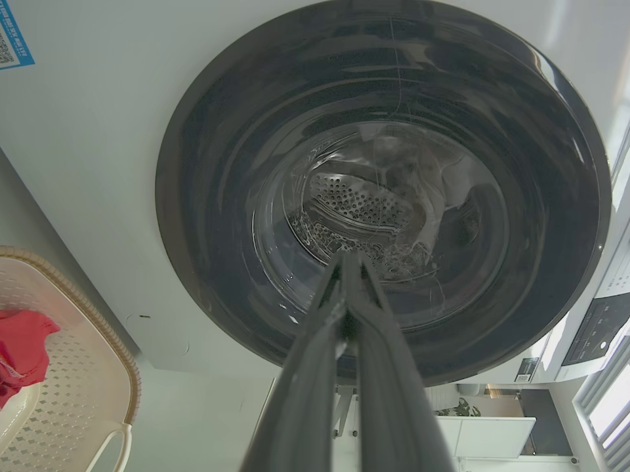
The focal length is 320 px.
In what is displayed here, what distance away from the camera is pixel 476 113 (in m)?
0.29

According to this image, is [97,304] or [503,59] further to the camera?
[97,304]

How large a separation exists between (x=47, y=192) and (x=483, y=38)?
0.56 meters

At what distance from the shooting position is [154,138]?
1.273 ft

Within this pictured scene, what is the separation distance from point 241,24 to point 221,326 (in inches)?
14.63

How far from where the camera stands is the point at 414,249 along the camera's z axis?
425 mm

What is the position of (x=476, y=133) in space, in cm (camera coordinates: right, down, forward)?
(15.6, -9.9, 29.9)

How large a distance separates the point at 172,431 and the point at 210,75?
33.12 inches

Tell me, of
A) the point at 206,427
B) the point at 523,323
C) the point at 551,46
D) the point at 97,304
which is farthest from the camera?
the point at 206,427

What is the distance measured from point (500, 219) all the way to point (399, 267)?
0.15 metres

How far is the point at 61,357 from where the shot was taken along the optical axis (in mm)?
444

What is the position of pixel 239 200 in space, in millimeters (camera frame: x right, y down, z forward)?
(-87, -41, 390)

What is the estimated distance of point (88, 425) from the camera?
418 mm

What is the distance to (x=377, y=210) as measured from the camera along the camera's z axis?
0.41 m

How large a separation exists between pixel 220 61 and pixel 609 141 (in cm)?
37.6

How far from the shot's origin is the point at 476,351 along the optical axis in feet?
1.36

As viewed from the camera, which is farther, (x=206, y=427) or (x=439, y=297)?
(x=206, y=427)

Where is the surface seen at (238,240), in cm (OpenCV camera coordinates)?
(-9.5, 0.7, 41.8)

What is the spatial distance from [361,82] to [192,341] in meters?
0.51

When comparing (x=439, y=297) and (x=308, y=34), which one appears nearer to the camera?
(x=308, y=34)

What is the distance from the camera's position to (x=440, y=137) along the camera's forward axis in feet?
1.05

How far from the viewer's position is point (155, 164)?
0.41 m

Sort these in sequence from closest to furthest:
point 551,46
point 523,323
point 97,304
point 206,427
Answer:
point 551,46 → point 523,323 → point 97,304 → point 206,427
